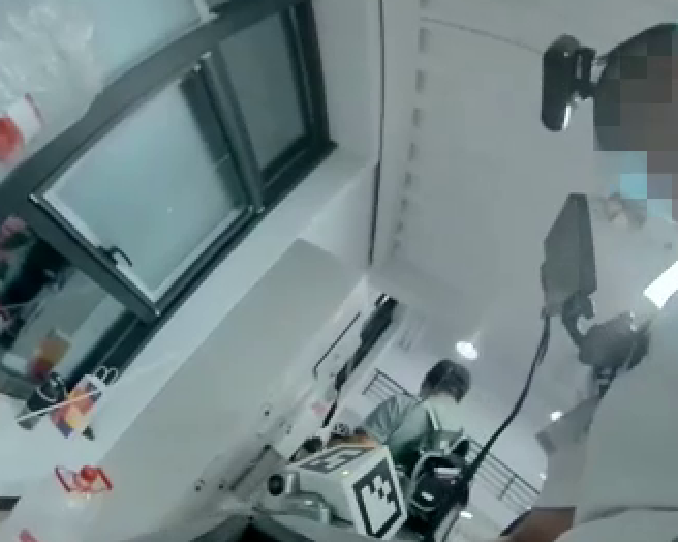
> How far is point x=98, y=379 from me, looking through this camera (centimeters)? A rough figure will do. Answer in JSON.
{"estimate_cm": 102}
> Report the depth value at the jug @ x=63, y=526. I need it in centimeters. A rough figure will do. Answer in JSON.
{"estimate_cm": 47}
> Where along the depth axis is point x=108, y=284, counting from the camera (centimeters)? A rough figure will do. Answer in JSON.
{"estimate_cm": 107}
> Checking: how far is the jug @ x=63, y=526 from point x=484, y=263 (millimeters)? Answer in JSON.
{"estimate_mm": 2873}
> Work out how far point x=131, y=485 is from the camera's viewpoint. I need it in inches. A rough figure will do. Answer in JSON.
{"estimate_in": 36}
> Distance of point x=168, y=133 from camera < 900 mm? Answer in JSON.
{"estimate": false}
